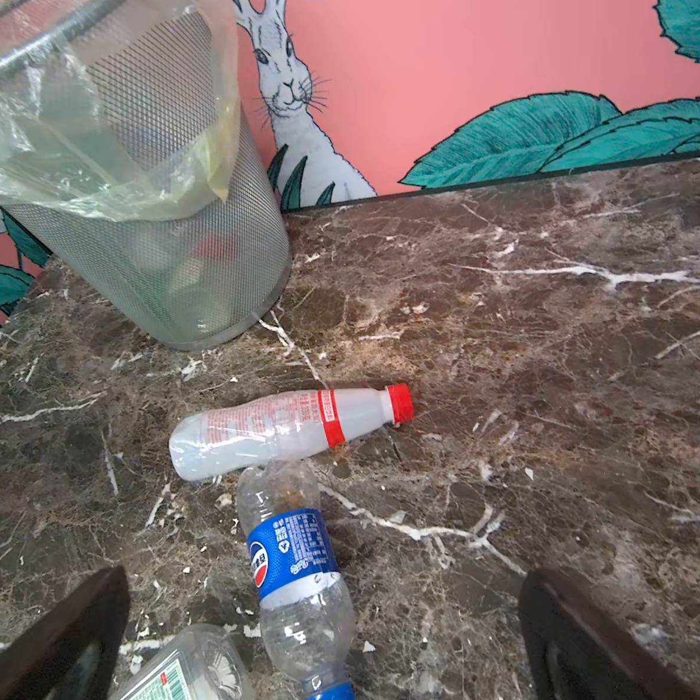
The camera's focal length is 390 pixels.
Query: Suppose the gripper picks items starting from the bottom of the frame and working up. Which of the blue-labelled bottle at pixel (308, 619) or the red cap at pixel (398, 392) does it pick first? Answer in JSON.
Result: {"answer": "the blue-labelled bottle"}
Query: With a dark bar growing down from the image's top, would the red cap at pixel (398, 392) stay uncovered longer than the blue-labelled bottle at pixel (308, 619)? Answer in JSON.
Result: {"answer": "no"}
